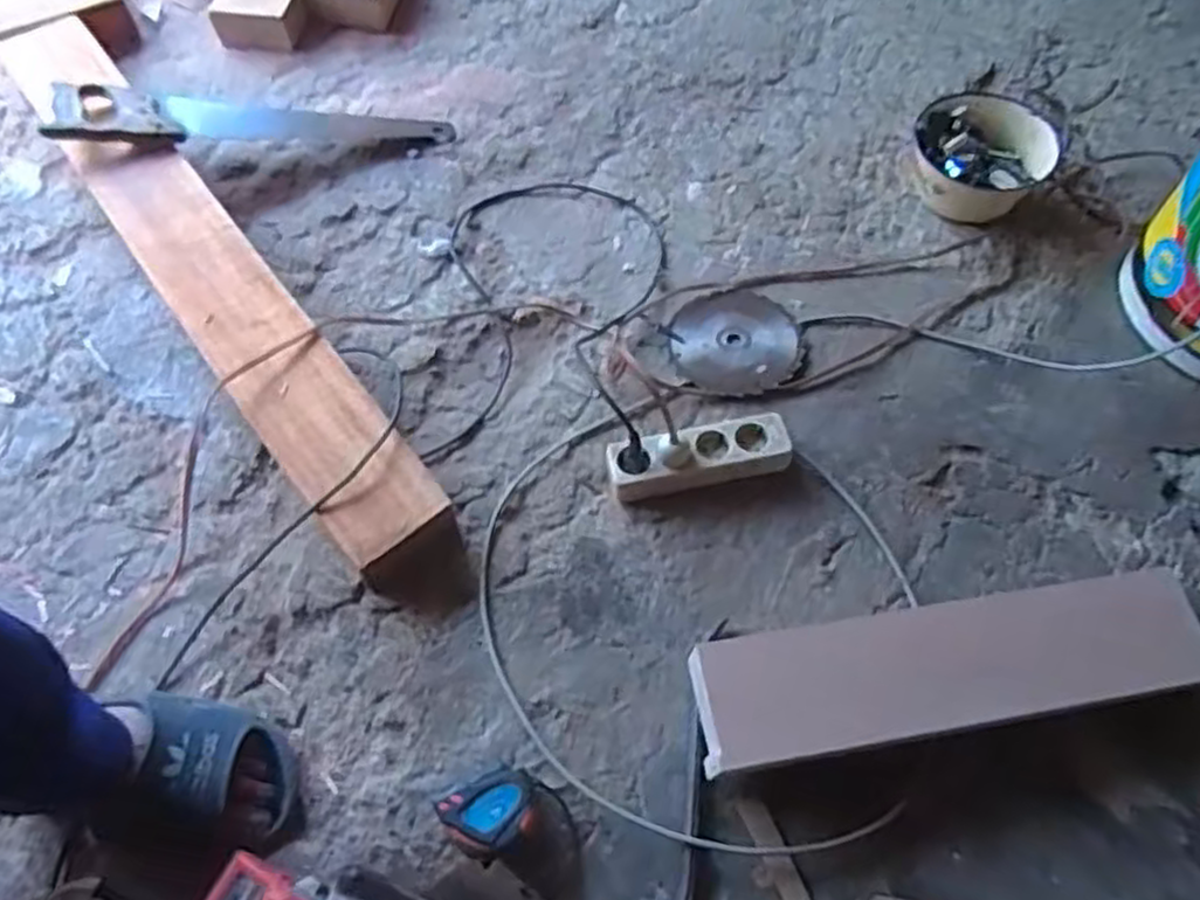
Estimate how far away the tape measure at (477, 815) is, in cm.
78.2
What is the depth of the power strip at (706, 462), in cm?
96.4
